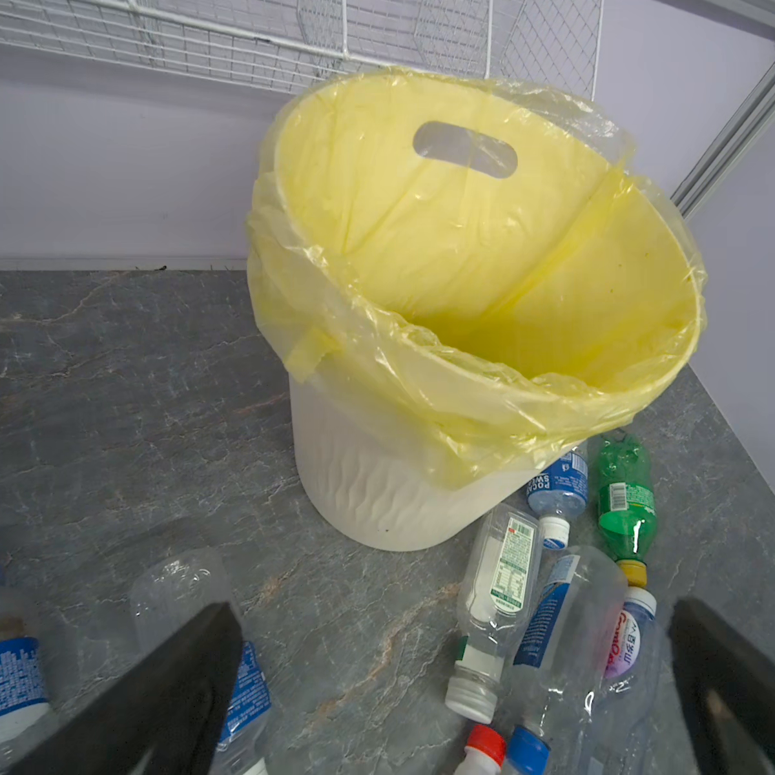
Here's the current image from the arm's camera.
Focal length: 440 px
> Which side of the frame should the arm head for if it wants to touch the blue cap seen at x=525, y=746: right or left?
Right
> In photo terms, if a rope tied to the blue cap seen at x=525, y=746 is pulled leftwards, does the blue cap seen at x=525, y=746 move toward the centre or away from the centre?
Toward the centre
